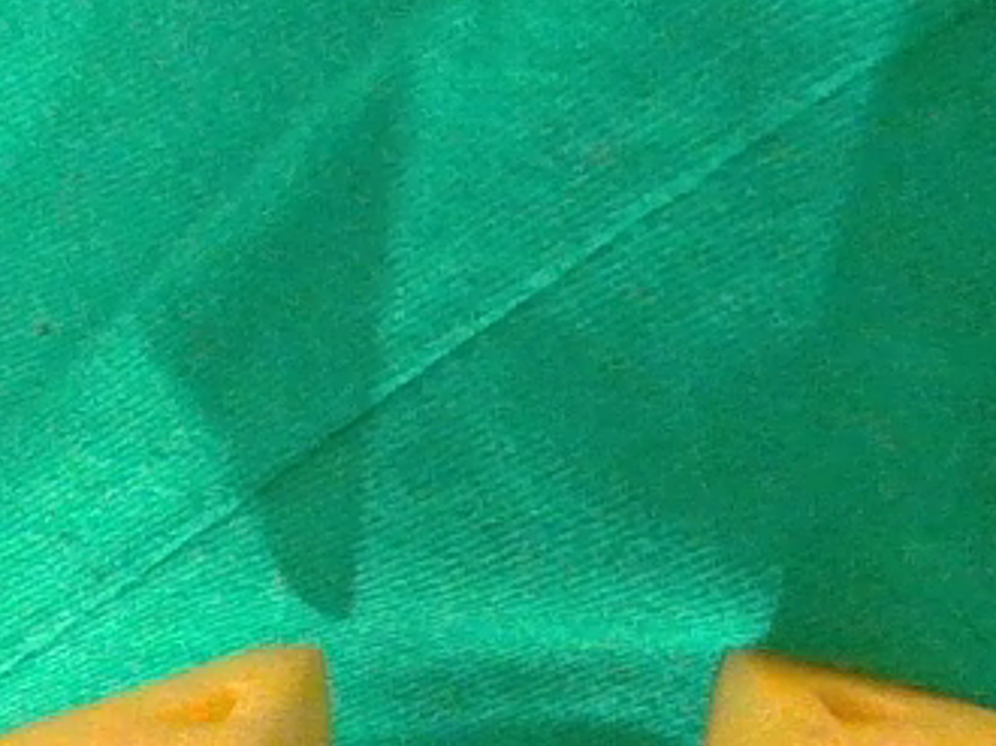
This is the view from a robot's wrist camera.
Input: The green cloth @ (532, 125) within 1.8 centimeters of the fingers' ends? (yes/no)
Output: No
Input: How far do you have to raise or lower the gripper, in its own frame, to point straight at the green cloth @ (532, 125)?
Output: Up by 4.2 centimeters
